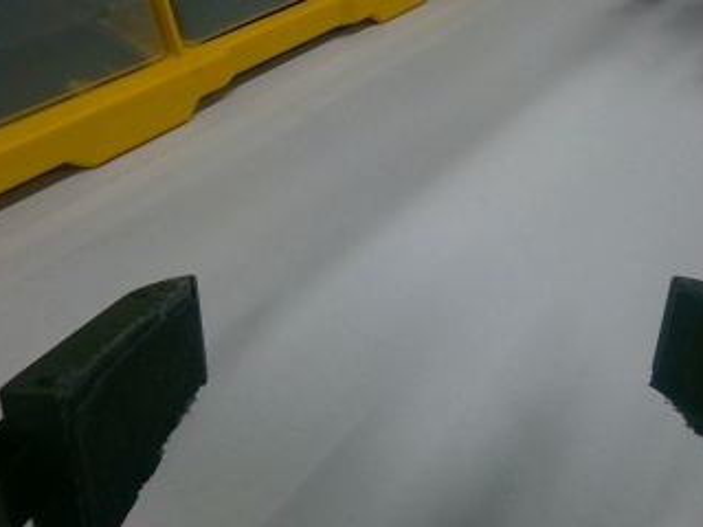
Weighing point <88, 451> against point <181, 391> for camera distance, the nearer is point <88, 451>.
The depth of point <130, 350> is 2.6 in.
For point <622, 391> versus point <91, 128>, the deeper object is point <91, 128>.
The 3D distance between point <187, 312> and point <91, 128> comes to 6.2 in.
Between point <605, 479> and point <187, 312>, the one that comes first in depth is point <187, 312>.
